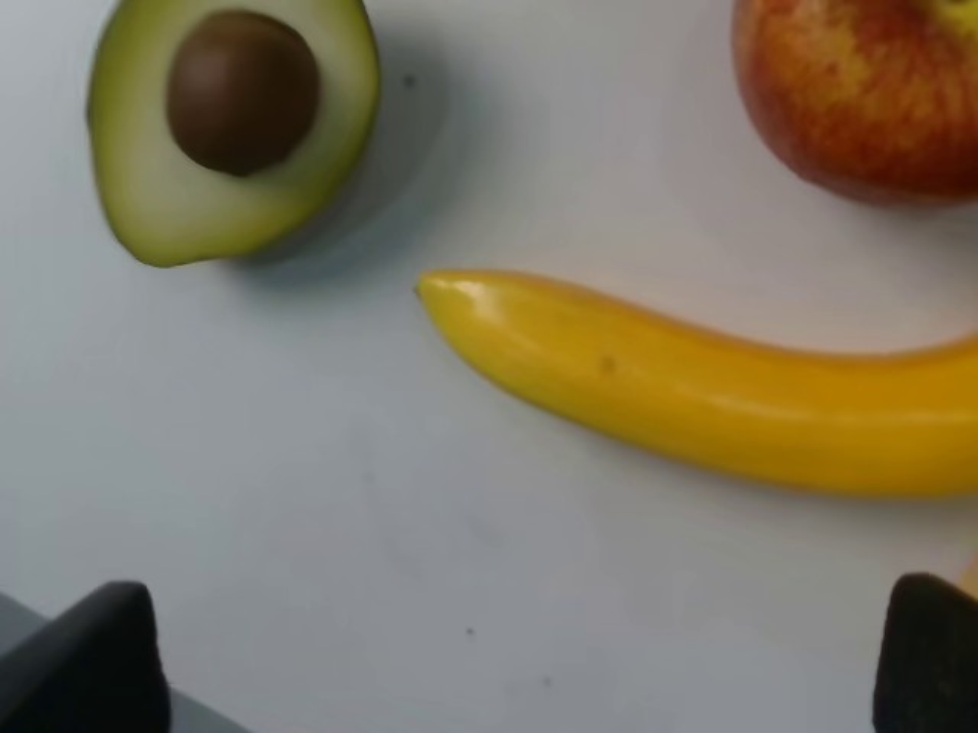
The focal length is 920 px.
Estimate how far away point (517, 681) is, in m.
0.27
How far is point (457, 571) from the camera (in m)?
0.27
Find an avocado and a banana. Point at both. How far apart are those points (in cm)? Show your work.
Avocado: at (231, 124), depth ~ 21.3 cm
Banana: at (688, 384), depth ~ 21.9 cm
Gap across the image ~ 12.2 cm
Depth gap = 21.9 - 21.3 = 0.6 cm
Straight-line distance = sqrt(gap across the image**2 + depth gap**2) = sqrt(12.2**2 + 0.6**2) = 12.2 cm
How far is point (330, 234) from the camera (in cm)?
25.7
